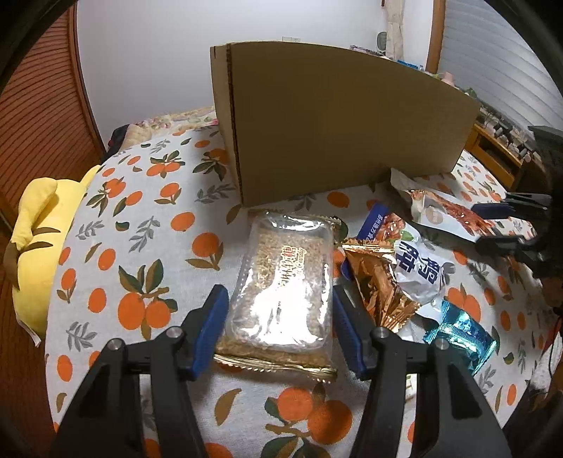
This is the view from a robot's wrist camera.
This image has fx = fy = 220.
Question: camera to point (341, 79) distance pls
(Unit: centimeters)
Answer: 10.6

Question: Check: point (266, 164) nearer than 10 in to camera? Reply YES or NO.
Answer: YES

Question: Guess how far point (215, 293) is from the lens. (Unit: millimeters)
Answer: 97

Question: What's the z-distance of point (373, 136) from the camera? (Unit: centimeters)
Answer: 15.2

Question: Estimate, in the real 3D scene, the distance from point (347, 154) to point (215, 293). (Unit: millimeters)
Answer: 140

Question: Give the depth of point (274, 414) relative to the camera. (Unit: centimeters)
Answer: 8.1

